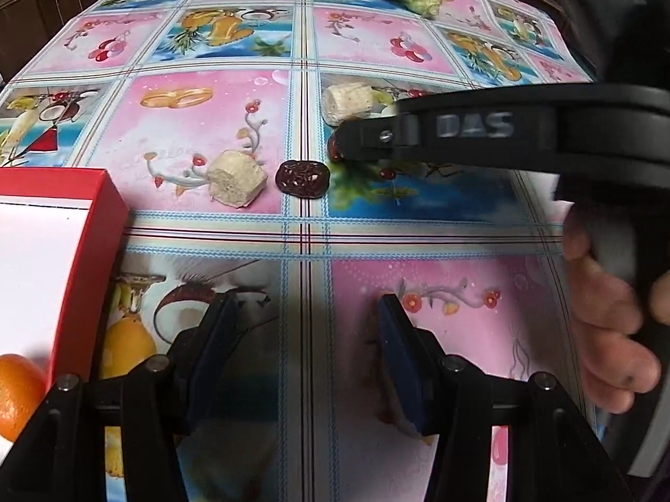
- Is the strip of image to the left of the red-rimmed white tray at (44, 267) narrower than the strip to its right?
- yes
- If every pixel's y were replaced by height minus y, which side would the red-rimmed white tray at (44, 267) land on, right or left?
- left
